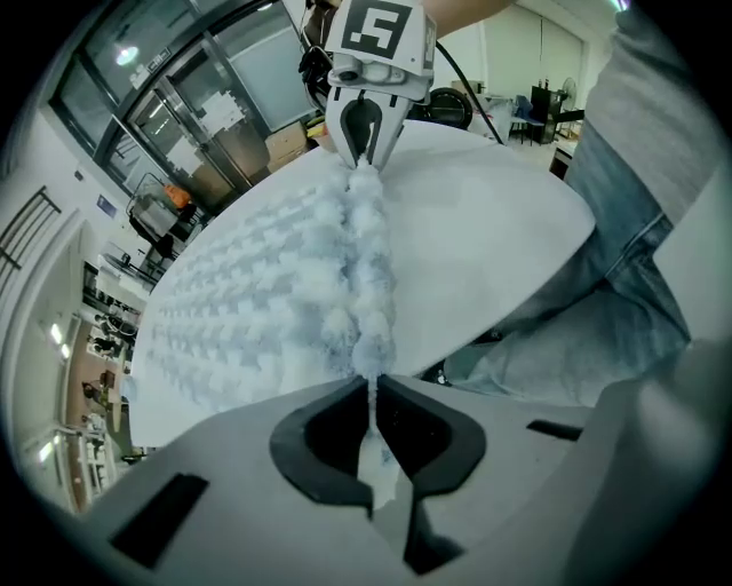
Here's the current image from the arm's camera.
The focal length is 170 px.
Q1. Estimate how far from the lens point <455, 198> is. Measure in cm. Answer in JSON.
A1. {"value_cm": 17.1}

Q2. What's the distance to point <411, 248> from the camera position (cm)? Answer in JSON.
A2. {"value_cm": 15.7}

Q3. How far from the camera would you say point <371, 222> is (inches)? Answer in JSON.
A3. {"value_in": 6.3}

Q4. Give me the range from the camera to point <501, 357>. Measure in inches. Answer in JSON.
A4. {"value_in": 12.8}

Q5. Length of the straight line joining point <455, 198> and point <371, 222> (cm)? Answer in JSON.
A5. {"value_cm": 10.6}

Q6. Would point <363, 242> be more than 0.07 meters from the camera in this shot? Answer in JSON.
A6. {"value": true}

